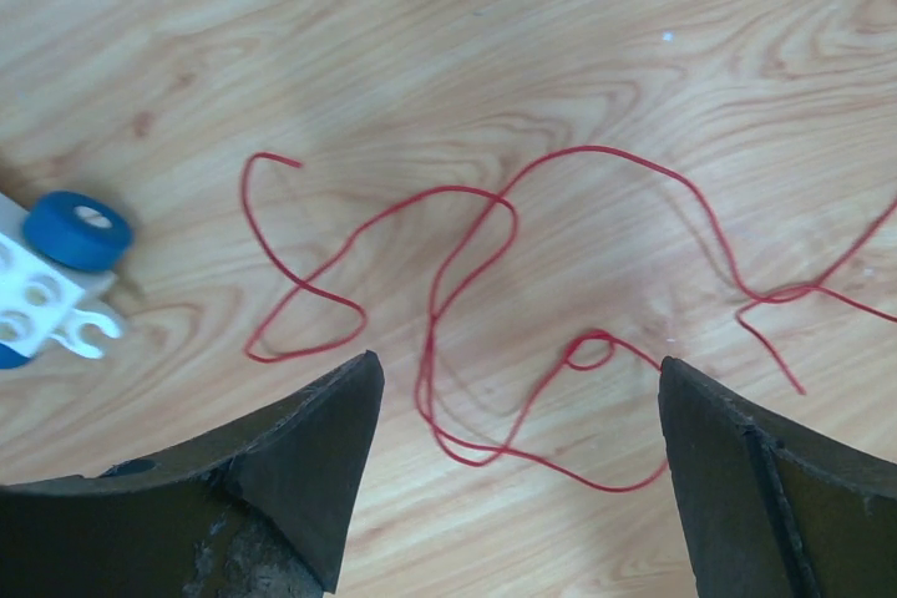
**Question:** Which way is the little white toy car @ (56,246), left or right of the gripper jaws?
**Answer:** Left

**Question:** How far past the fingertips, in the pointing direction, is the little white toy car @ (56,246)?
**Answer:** 3.9cm

